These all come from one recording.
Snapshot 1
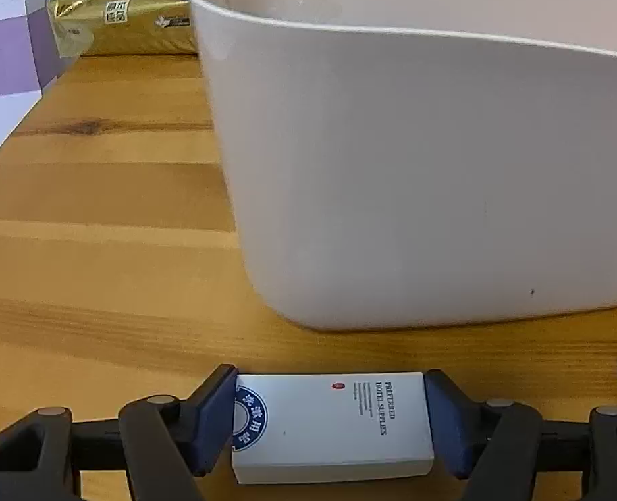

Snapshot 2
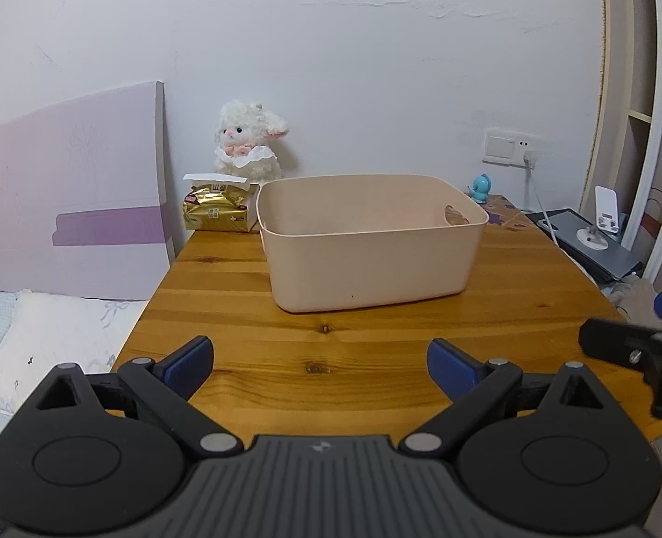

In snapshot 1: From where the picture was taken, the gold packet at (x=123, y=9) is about 32.8 cm away.
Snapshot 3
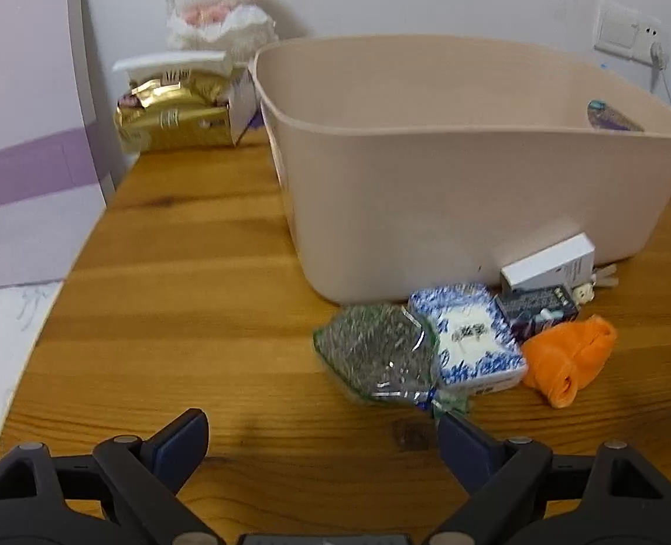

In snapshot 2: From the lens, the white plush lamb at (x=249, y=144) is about 66.8 cm away.
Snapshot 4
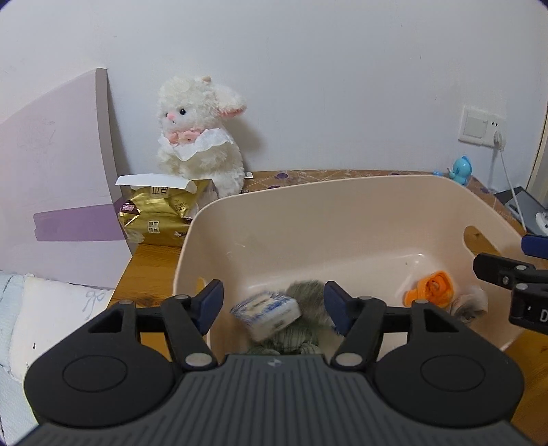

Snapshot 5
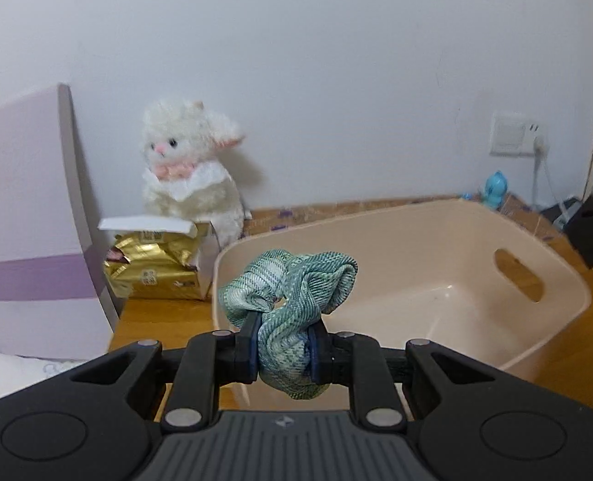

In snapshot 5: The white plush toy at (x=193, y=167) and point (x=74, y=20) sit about 35.5 cm from each other.
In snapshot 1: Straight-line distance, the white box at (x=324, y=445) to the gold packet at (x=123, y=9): 33.7 cm.
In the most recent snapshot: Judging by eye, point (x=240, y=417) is 6.0 cm from the camera.
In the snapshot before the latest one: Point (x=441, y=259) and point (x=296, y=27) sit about 44.7 cm from each other.
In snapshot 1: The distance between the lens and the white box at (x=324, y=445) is 13.1 cm.
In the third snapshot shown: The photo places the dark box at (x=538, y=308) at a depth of 22.8 cm.
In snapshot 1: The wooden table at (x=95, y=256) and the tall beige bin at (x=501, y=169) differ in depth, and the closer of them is the tall beige bin.
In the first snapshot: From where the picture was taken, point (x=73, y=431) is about 9.0 cm away.
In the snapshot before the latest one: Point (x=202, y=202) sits 36.2 cm from the camera.
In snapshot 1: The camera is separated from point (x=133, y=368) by 17.4 cm.
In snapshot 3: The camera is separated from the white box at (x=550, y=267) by 23.1 cm.
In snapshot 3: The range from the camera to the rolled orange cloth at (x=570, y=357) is 20.2 cm.
